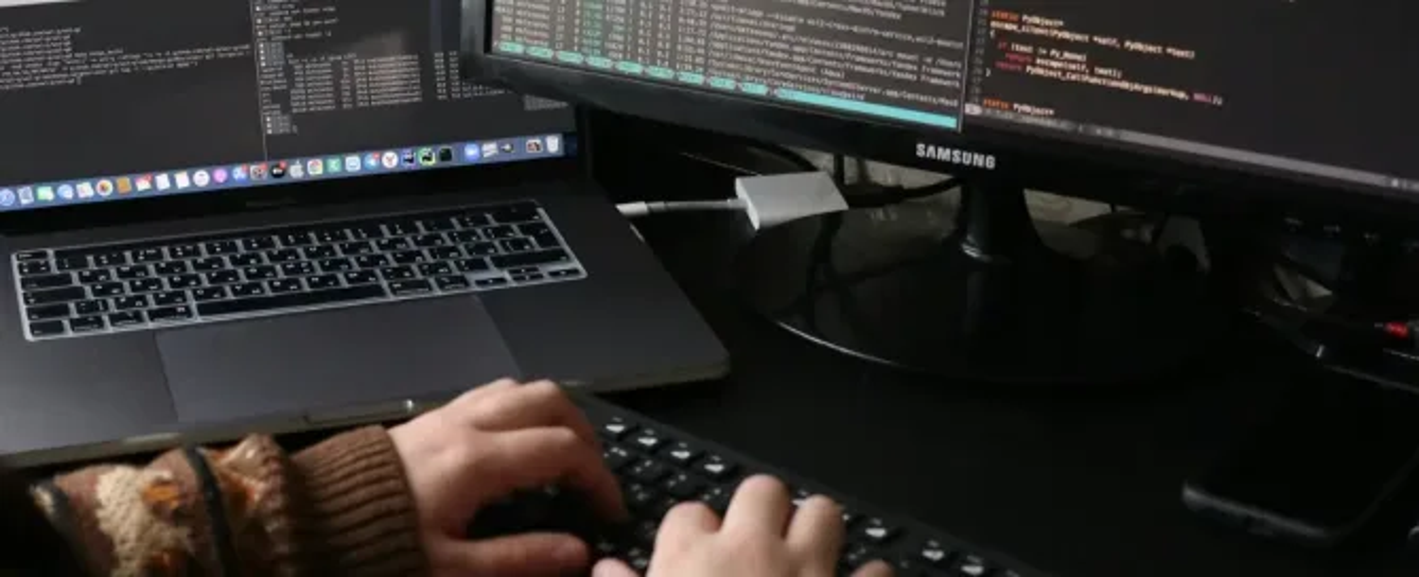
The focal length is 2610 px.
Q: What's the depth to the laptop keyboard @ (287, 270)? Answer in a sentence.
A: The camera is 129 centimetres from the laptop keyboard @ (287, 270).
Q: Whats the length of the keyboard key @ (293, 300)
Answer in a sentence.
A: It's 9 centimetres long.
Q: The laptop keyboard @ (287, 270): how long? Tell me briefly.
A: Maybe 27 centimetres.
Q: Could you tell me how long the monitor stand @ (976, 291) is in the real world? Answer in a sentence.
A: I'd guess 23 centimetres.
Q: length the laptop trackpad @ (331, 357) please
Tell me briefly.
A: 15 centimetres end to end.
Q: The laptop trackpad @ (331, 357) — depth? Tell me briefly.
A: 121 centimetres.
